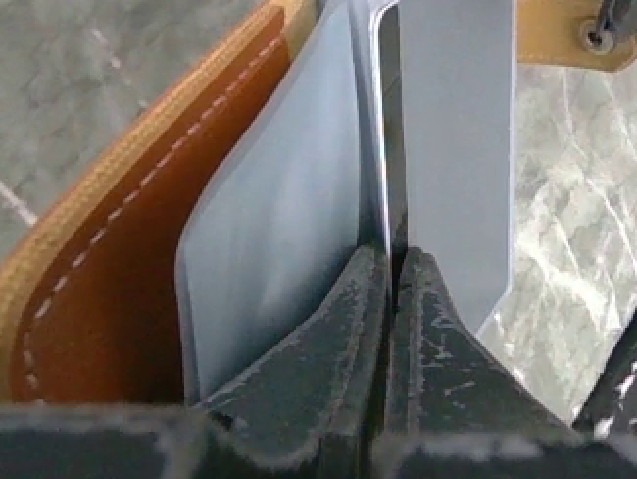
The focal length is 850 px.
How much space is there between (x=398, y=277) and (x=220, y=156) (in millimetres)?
35

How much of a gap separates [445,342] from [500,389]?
1.4cm

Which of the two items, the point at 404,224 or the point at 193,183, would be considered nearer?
the point at 193,183

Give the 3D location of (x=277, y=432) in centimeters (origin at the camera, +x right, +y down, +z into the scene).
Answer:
(-0.3, 1.6, 7.6)

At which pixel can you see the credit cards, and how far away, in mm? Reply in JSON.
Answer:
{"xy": [455, 81], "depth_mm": 147}

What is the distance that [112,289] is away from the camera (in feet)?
0.357

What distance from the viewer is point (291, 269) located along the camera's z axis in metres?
0.119

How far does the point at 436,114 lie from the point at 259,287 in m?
0.050

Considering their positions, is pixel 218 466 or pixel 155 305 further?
pixel 155 305

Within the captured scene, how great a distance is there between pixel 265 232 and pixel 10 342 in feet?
0.105

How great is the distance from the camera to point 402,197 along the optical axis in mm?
143

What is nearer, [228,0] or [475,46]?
[475,46]

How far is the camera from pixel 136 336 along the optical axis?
0.113 meters

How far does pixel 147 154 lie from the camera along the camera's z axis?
105 millimetres

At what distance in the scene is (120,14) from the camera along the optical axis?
0.190 meters

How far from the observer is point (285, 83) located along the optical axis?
0.369 ft

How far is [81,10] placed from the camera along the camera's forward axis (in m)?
0.186

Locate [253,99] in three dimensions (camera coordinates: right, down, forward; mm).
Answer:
(-8, -19, 114)
